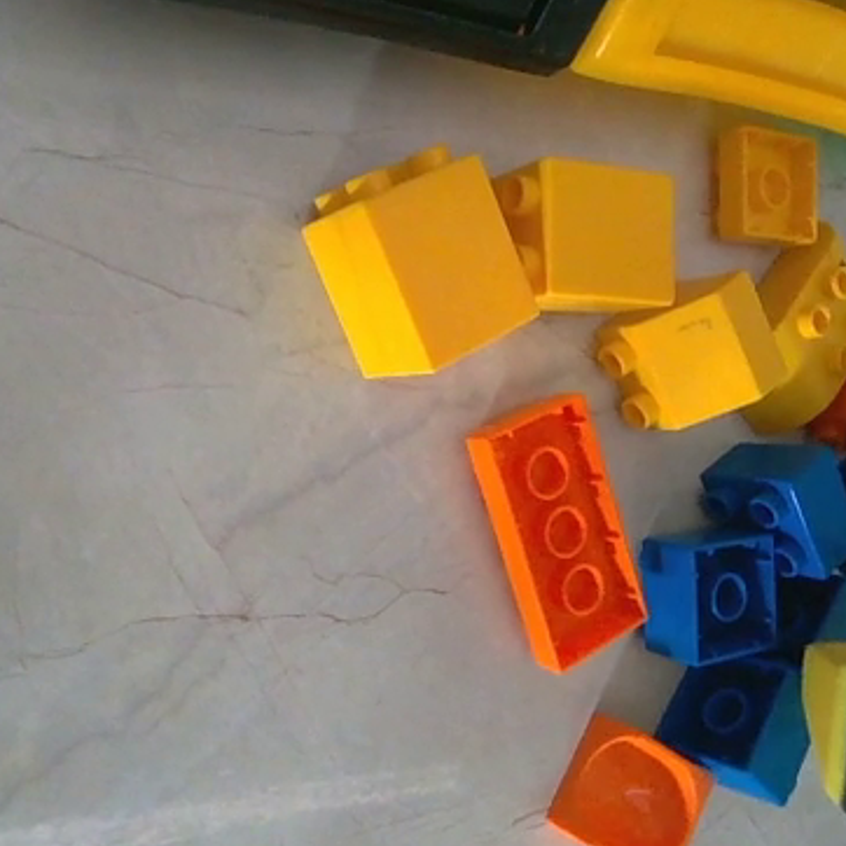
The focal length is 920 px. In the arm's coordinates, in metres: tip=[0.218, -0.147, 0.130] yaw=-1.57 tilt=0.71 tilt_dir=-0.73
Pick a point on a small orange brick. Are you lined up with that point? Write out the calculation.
Small orange brick: at (634, 800)
Going straight down, the gripper lands at: (120, 602)
Error right in the picture: about 0.131 m
Error up in the picture: about -0.061 m
Picture right, in the arm's axes = (cos(yaw), sin(yaw)) = (cos(-1.57), sin(-1.57)) = (0.001, -1.000)
Picture up, in the arm's axes = (-sin(yaw), cos(yaw)) = (1.000, 0.001)
Move = error right * picture right + error up * picture up = 0.131 * (0.001, -1.000) + (-0.061) * (1.000, 0.001) = (-0.061, -0.131) m
Target = tip + move = (0.218, -0.147) + (-0.061, -0.131) = (0.157, -0.278) m
Length of the move = sqrt((-0.061)^2 + (-0.131)^2) = 0.145 m
Lined up (within 0.02 m)? 0.145 >= 0.02, so no
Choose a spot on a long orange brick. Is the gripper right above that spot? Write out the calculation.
Long orange brick: at (557, 529)
Going straight down, the gripper lands at: (120, 602)
Error right in the picture: about 0.107 m
Error up in the picture: about 0.012 m
Picture right, in the arm's axes = (cos(yaw), sin(yaw)) = (cos(-1.57), sin(-1.57)) = (0.001, -1.000)
Picture up, in the arm's axes = (-sin(yaw), cos(yaw)) = (1.000, 0.001)
Move = error right * picture right + error up * picture up = 0.107 * (0.001, -1.000) + 0.012 * (1.000, 0.001) = (0.012, -0.107) m
Target = tip + move = (0.218, -0.147) + (0.012, -0.107) = (0.230, -0.254) m
Length of the move = sqrt(0.012^2 + (-0.107)^2) = 0.108 m
Lined up (within 0.02 m)? 0.108 >= 0.02, so no
